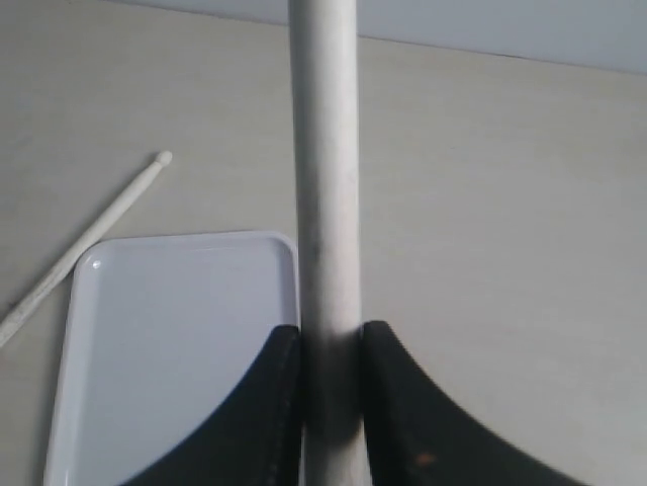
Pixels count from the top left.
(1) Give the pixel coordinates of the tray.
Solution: (173, 335)
